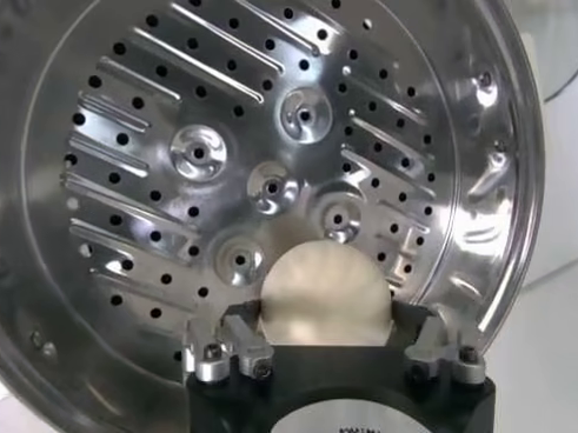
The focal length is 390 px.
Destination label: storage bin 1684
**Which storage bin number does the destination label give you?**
Bin 1684

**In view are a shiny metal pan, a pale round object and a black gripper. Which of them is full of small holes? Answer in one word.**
Pan

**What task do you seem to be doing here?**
Moving a bun at a steamer

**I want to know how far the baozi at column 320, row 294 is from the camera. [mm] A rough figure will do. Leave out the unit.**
221

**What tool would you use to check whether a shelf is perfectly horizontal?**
A spirit level

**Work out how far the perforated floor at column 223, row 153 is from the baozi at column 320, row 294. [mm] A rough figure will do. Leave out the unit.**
105

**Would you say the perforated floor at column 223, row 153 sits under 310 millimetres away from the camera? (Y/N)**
Y

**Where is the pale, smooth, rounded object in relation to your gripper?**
Between the gripper's jaws

